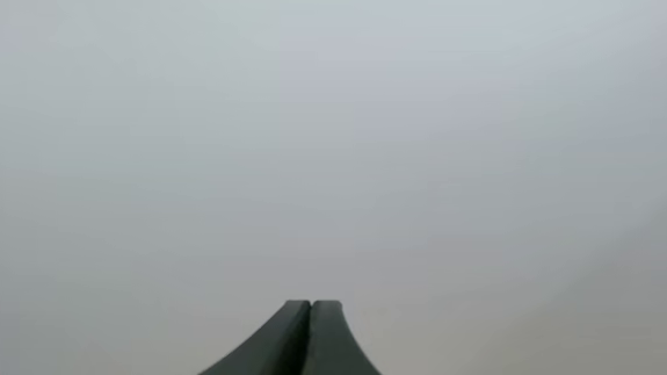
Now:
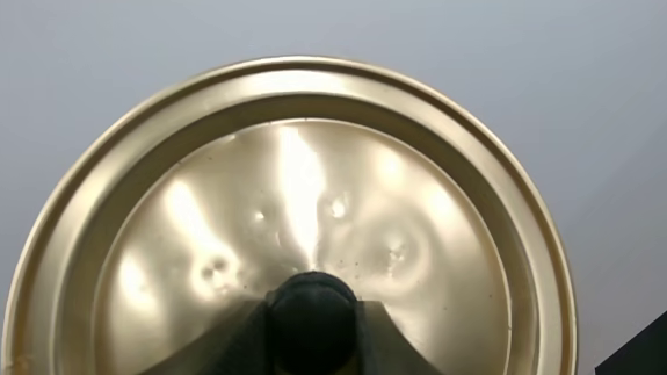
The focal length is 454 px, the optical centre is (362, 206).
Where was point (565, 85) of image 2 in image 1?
[626, 88]
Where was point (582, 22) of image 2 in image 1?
[644, 34]
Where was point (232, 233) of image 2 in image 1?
out of view
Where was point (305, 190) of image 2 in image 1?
out of view
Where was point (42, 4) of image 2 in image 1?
out of view
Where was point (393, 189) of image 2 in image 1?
out of view
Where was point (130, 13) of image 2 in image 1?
out of view
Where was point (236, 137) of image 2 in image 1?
out of view
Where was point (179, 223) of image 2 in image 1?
out of view
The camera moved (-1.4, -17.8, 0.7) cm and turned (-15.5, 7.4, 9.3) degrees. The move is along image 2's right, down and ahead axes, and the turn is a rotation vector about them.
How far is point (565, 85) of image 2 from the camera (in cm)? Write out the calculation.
Same point in image 1: (626, 88)
Lens distortion: small
Corrected for the turn = (626, 88) rotated by (15.5, -7.4, -9.3) degrees = (546, -85)
Shift in y = -85 - 85 = -170 px
Pixels from centre = -85 - 206 = -291 px
Depth = (focal length · move down - pixels from centre · move ahead) / shift = (454 · (-17.8) - (-291) · 0.7) / (-170) = (-8081.2 - (-203.7)) / (-170) = -7877.5 / (-170) = 46.3 cm
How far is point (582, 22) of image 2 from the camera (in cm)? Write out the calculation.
Same point in image 1: (644, 34)
Lens distortion: small
Corrected for the turn = (644, 34) rotated by (15.5, -7.4, -9.3) degrees = (563, -153)
Shift in y = -153 - 22 = -175 px
Pixels from centre = -153 - 206 = -359 px
Depth = (focal length · move down - pixels from centre · move ahead) / shift = (454 · (-17.8) - (-359) · 0.7) / (-175) = (-8081.2 - (-251.3)) / (-175) = -7829.9 / (-175) = 44.7 cm
